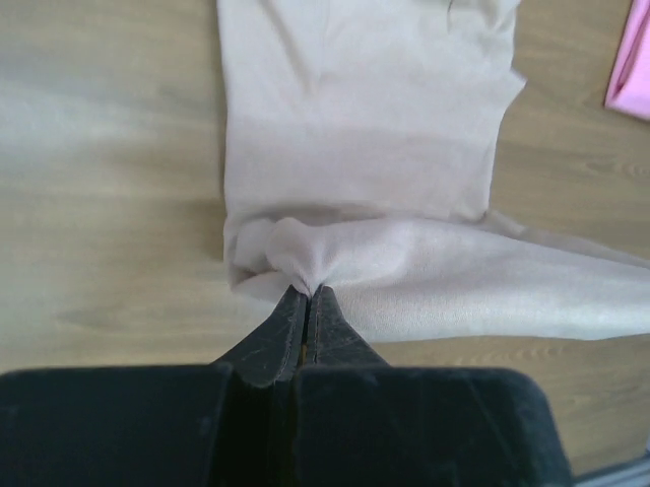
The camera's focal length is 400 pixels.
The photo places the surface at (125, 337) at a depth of 27 cm.
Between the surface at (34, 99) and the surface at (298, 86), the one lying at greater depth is the surface at (298, 86).
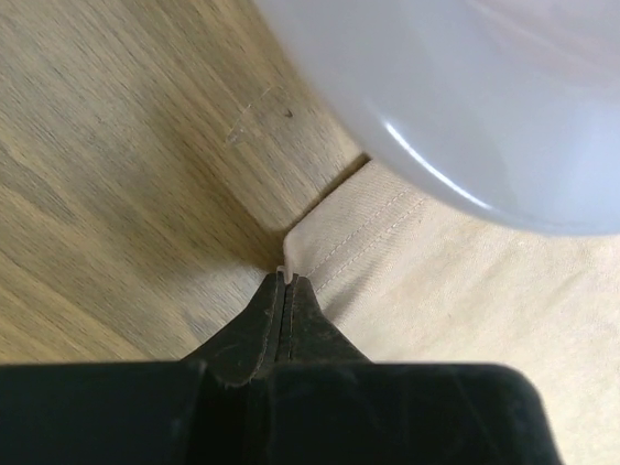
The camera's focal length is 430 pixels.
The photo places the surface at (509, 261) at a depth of 18 cm.
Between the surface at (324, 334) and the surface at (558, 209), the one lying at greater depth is the surface at (558, 209).
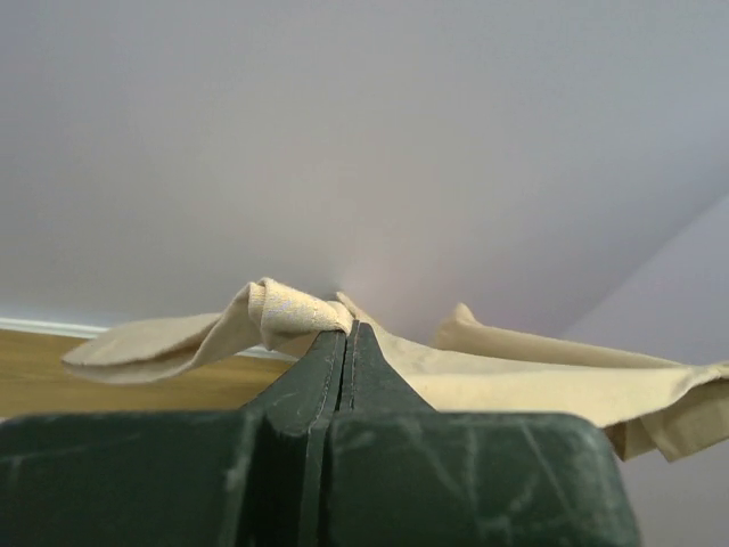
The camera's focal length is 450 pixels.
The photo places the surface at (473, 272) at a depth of 79 cm.
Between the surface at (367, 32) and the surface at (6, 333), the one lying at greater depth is the surface at (6, 333).
